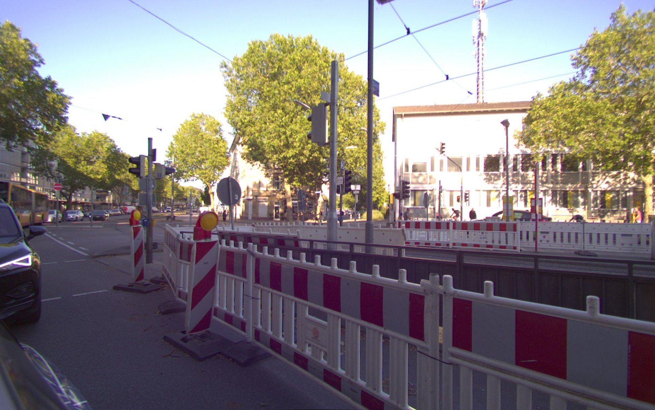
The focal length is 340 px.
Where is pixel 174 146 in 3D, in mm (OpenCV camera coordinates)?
(-27017, -10198, 62055)

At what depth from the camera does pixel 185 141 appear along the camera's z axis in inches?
2310

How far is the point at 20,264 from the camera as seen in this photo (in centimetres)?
410

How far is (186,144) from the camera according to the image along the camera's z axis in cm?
6076

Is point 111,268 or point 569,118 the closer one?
point 111,268

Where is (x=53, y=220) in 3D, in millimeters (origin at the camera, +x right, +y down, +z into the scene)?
(-29260, 1714, 37007)

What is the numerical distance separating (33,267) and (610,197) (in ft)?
147

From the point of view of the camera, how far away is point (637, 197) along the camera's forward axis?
34.0 meters

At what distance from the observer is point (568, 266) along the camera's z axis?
9.26 m

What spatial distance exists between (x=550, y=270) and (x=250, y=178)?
48854 millimetres

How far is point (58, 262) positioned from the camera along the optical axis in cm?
970

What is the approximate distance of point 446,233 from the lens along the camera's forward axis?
13680mm

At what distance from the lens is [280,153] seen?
35.1 metres

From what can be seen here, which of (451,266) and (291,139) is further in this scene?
(291,139)

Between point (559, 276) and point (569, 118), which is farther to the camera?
point (569, 118)

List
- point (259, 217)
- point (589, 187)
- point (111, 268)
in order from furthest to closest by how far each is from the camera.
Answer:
point (259, 217) > point (589, 187) > point (111, 268)

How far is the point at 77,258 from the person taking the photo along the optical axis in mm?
10540

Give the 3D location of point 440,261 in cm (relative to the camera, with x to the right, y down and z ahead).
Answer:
(361, 171, 1044)

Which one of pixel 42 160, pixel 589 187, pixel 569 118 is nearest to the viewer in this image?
pixel 569 118

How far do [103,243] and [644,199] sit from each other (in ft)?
144

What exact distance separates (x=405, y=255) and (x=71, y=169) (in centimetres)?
7164

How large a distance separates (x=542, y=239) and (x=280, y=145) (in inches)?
1026

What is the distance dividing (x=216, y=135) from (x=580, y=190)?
2202 inches
